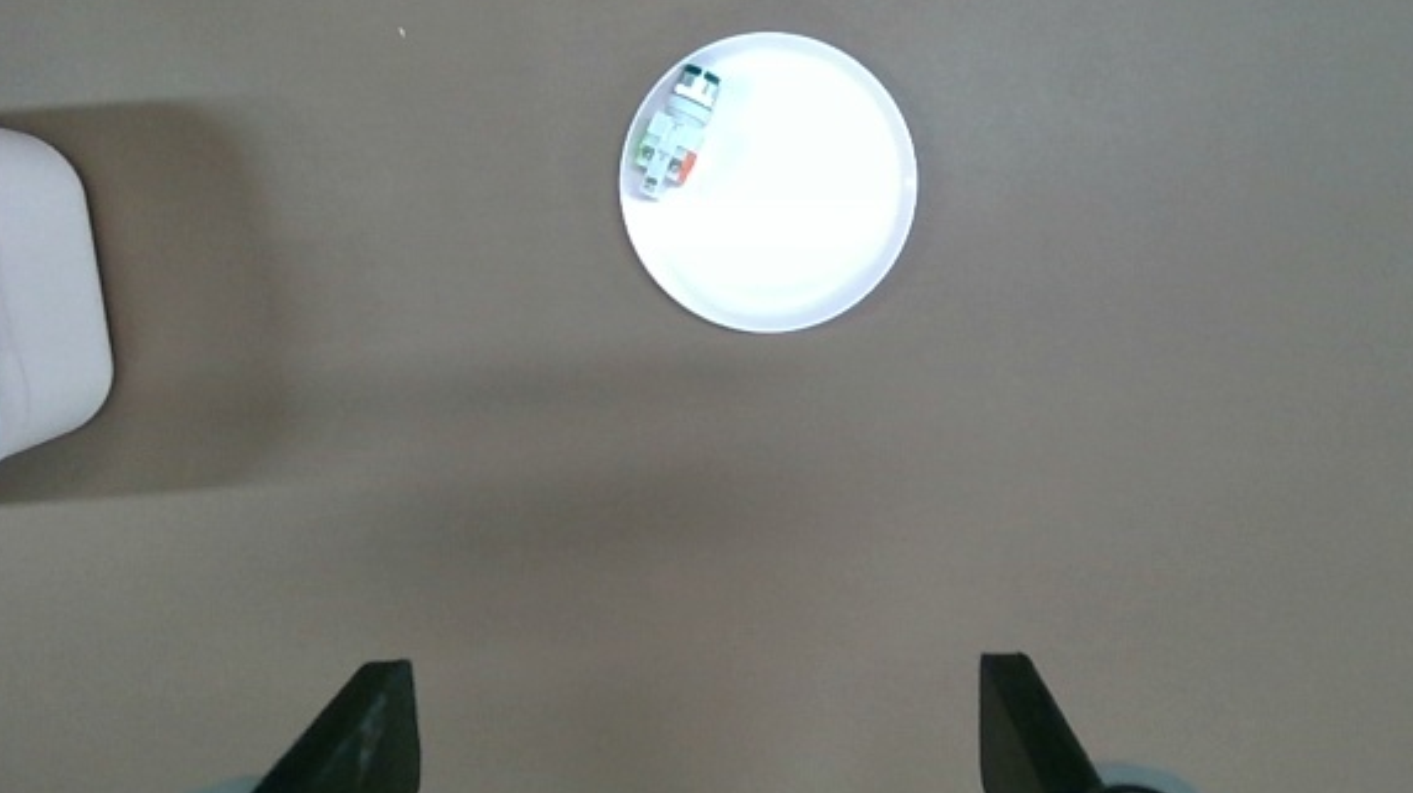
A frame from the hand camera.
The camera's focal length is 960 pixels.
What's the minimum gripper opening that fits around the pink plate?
186 mm
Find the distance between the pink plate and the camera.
609 mm
